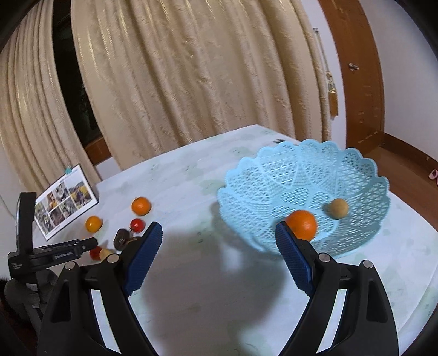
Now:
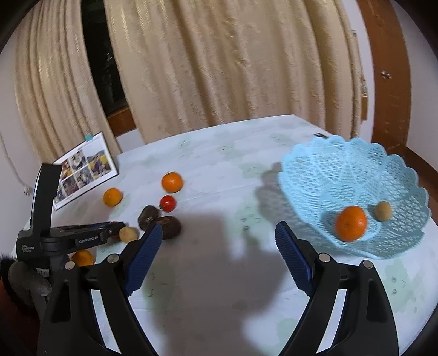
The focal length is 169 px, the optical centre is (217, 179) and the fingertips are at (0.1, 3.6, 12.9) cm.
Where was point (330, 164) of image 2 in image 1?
[281, 170]
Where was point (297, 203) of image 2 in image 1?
[242, 214]
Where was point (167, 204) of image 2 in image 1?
[136, 226]
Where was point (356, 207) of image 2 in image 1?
[302, 211]
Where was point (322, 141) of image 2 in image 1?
[270, 150]
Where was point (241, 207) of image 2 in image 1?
[197, 222]
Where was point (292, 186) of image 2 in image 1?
[238, 198]
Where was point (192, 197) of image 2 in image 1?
[158, 217]
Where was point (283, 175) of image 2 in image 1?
[225, 190]
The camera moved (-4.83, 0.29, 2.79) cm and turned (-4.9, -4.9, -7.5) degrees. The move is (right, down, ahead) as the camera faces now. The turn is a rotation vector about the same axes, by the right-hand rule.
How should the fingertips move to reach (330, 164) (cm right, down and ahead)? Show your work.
Same point in image 1: (281, 170)
Lens distortion: too large to triangulate
Estimated depth ≈ 22.1 cm
Right of the camera ≈ 17.8 cm
Down from the camera ≈ -2.3 cm
Offset = (right, down, depth) − fingertips = (17.8, -2.3, 22.1) − (0.1, 3.6, 12.9) = (17.7, -5.9, 9.2) cm
Would closing now pinch that exact spot? no
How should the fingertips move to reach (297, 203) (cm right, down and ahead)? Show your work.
Same point in image 1: (242, 214)
Lens distortion: too large to triangulate
Estimated depth ≈ 16.5 cm
Right of the camera ≈ 8.6 cm
Down from the camera ≈ 2.6 cm
Offset = (right, down, depth) − fingertips = (8.6, 2.6, 16.5) − (0.1, 3.6, 12.9) = (8.5, -1.0, 3.6) cm
Would closing now pinch that exact spot? no
